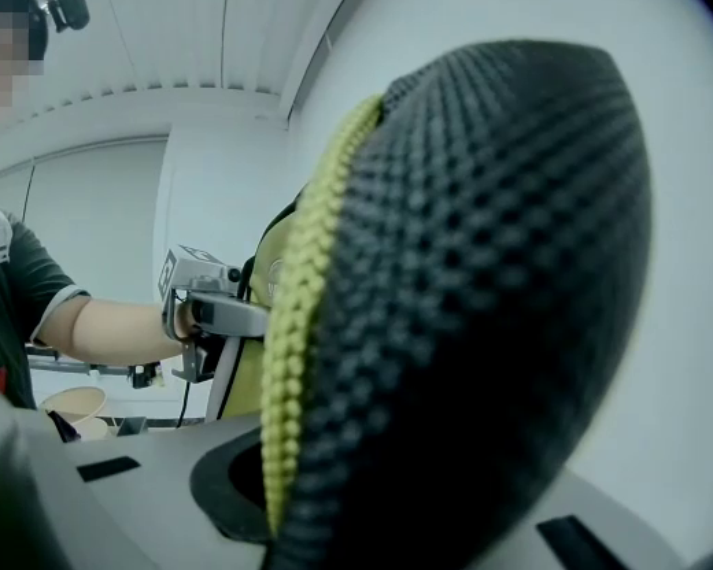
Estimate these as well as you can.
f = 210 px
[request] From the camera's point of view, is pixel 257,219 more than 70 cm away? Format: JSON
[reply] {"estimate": true}
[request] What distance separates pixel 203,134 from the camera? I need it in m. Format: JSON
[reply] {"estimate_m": 1.337}
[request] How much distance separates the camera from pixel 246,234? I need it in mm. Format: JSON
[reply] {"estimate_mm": 1489}
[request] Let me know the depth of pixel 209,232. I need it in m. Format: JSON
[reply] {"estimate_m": 1.371}
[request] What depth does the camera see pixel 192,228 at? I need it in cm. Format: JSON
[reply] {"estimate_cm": 131.5}
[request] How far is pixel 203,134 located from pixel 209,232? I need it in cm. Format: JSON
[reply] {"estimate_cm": 94.3}
